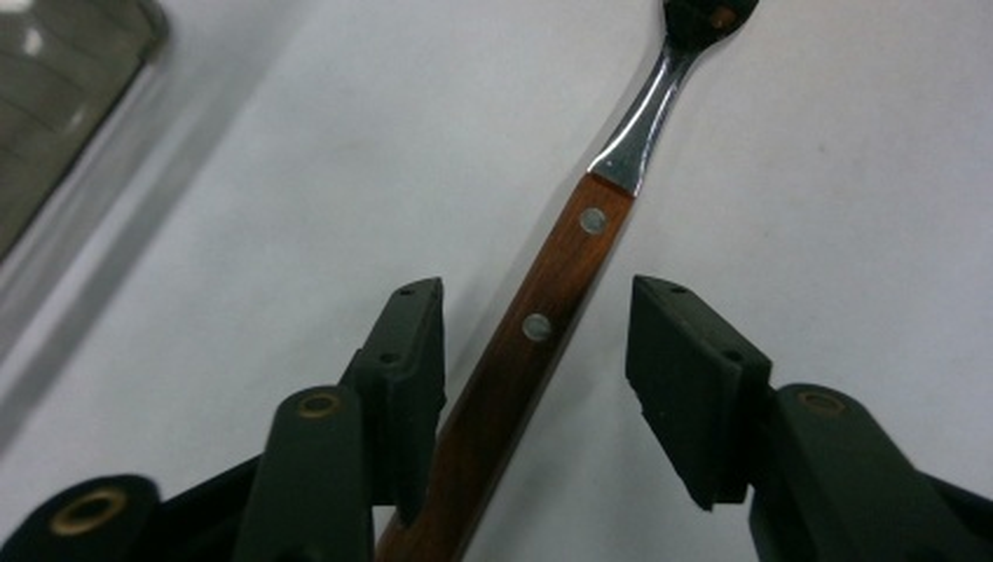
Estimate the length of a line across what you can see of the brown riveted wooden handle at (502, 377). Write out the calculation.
Actual span ≈ 1.5 cm
Opposite edges: (479, 364), (539, 397)
Span in the image = √((539 − 479)² + (397 − 364)²) = 68 px
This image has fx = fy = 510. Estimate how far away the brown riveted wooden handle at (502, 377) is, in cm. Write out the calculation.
Distance = focal length × actual span / span in the image = 510 × 1.5 / 68 = 11.2 cm
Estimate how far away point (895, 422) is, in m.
0.118
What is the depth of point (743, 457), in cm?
7.0
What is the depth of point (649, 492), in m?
0.116
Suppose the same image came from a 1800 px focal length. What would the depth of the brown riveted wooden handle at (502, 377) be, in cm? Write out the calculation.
Distance = focal length × actual span / span in the image = 1800 × 1.5 / 68 = 39.7 cm
